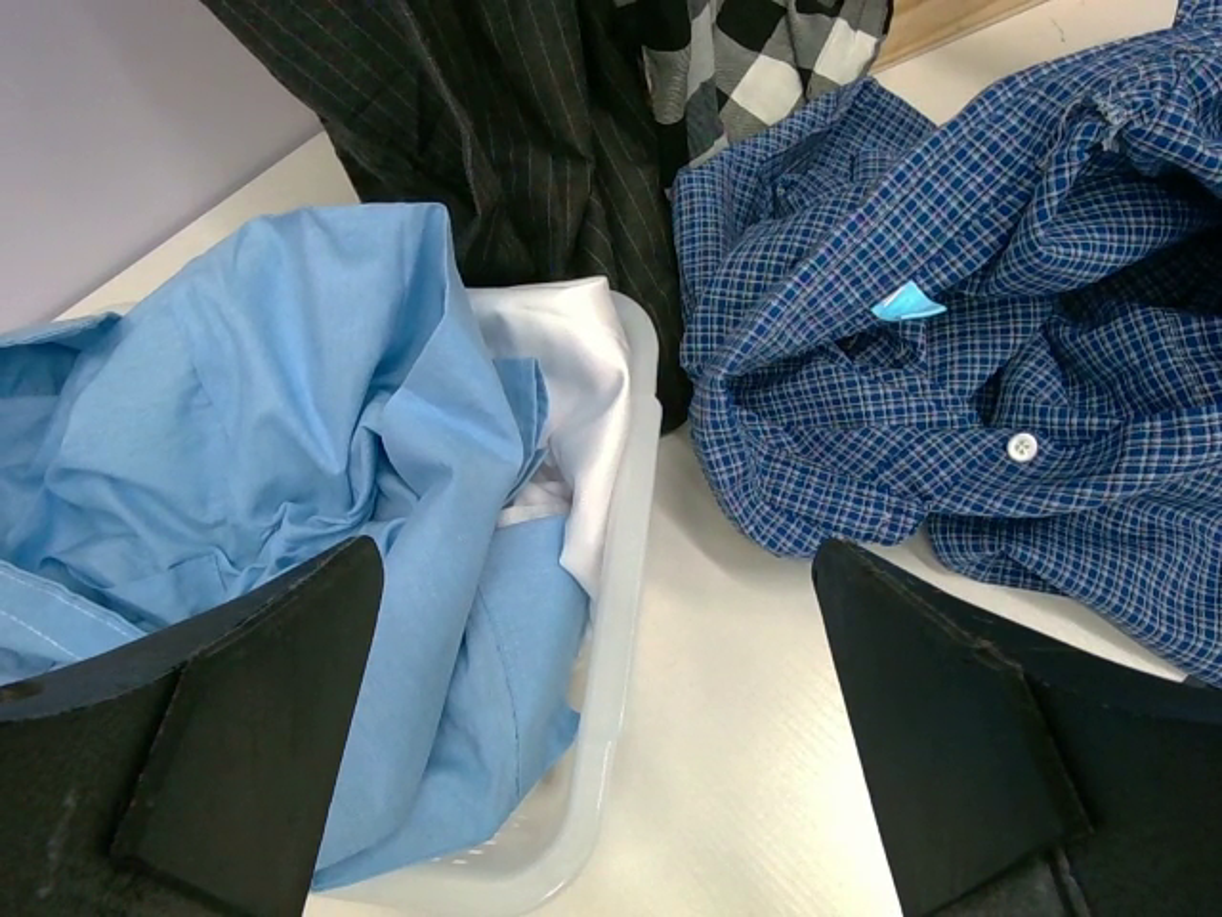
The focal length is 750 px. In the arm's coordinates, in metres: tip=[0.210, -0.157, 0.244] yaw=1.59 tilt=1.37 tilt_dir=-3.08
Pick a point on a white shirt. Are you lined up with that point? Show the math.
White shirt: pixel (583, 383)
Going straight down, the gripper lands at: (704, 741)
Gap right in the picture ≈ -0.034 m
Gap up in the picture ≈ 0.128 m
Picture right, in the arm's axes = (cos(yaw), sin(yaw)) = (cos(1.59), sin(1.59)) = (-0.019, 1.000)
Picture up, in the arm's axes = (-sin(yaw), cos(yaw)) = (-1.000, -0.019)
Move = gap right × picture right + gap up × picture up = -0.034 × (-0.019, 1.000) + 0.128 × (-1.000, -0.019) = (-0.127, -0.036) m
Goal = tip + move = (0.210, -0.157) + (-0.127, -0.036) = (0.083, -0.193) m
Distance to move = √((-0.127)² + (-0.036)²) = 0.132 m
Lined up (within 0.02 m)? 0.132 ≥ 0.02, so no
